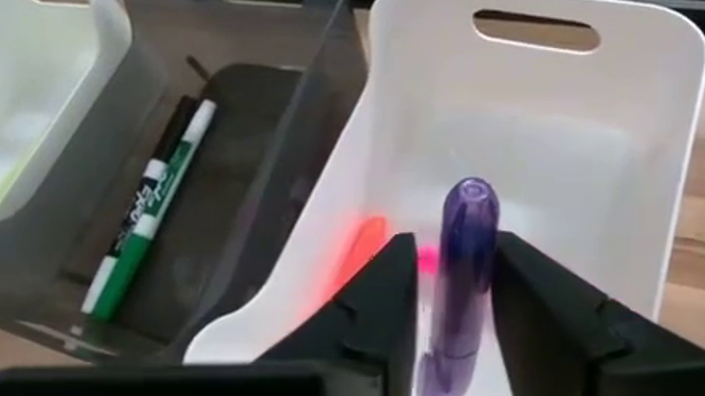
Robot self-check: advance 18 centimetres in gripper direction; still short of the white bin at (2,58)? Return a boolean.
true

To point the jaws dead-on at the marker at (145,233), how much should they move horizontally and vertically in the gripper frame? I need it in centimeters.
left by 15.7 centimetres, then down by 8.1 centimetres

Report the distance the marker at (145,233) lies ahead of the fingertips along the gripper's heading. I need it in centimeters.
approx. 15.8 centimetres

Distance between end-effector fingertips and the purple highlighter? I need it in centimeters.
approx. 2.9 centimetres

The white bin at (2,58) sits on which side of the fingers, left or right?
left

